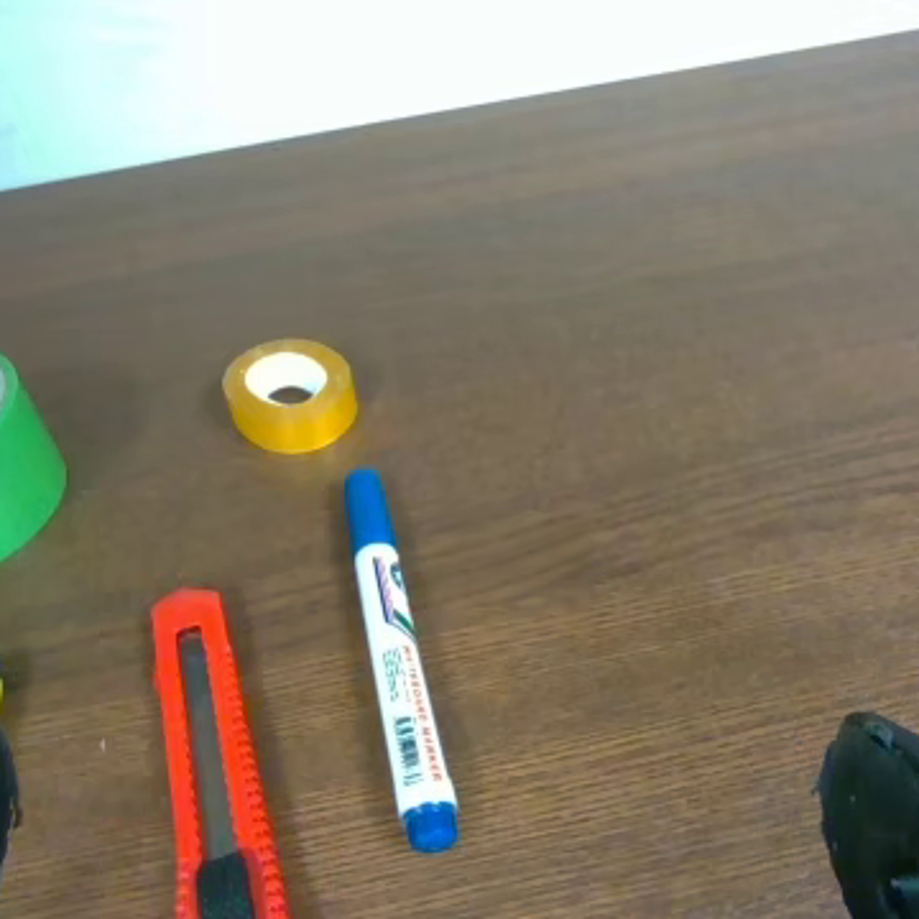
### Panning which way, right or left, would bring the yellow tape roll through the centre of the view before it exits?
left

### The yellow tape roll would end up on which side, right or left, if the picture were turned through 360°?
left

